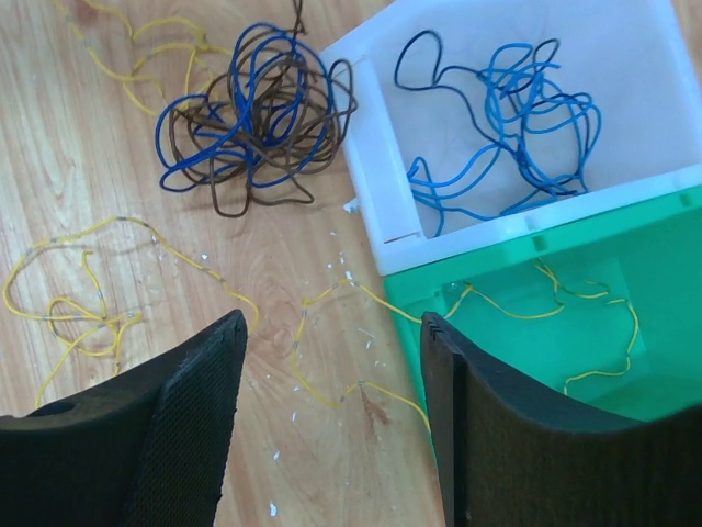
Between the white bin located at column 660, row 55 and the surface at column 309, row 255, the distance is 21 cm.
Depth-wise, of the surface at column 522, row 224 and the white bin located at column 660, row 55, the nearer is the surface at column 522, row 224.
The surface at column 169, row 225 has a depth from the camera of 24 cm.
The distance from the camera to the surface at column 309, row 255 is 26 cm.
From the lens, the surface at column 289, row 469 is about 24 cm away.
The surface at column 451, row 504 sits 10 cm from the camera.
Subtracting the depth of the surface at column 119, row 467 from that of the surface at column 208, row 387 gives 4 cm.
